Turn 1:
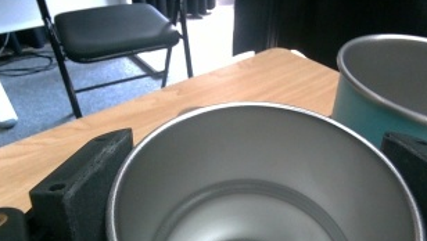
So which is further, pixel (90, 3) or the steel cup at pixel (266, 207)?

pixel (90, 3)

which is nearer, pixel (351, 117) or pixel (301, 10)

pixel (351, 117)

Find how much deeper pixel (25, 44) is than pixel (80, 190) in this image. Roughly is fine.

1748 mm

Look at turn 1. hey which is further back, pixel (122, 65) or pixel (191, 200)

pixel (122, 65)

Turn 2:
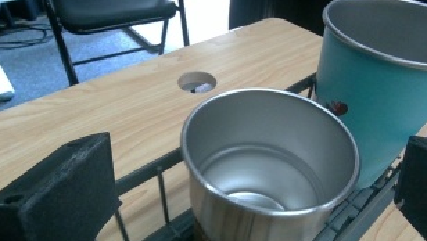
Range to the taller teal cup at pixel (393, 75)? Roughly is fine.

141 mm

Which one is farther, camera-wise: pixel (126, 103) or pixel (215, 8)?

pixel (215, 8)

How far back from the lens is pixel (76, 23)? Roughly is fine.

928 mm

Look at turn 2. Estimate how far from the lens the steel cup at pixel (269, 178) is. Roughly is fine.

184 mm

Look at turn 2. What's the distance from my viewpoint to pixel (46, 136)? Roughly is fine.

314 mm

